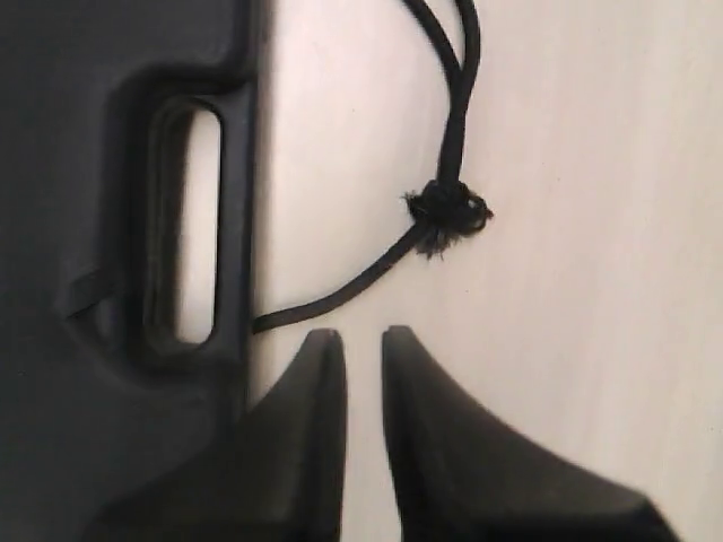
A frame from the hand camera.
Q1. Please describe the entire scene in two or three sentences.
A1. A dark, flat-sided object with an elongated handle opening occupies the left side of a pale surface. A black cord extends from its edge to a frayed knot and continues as two strands towards the top of the view. Two dark gripper fingers reach in from the bottom.

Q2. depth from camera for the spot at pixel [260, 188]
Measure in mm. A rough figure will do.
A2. Approximately 239 millimetres

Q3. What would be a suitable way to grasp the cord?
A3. Pinch it gently at the knot.

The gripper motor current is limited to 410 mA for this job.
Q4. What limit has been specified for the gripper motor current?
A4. 410 mA

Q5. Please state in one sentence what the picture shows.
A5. The picture shows a knotted black cord beside a dark object with a handle opening, viewed from above two gripper fingers.

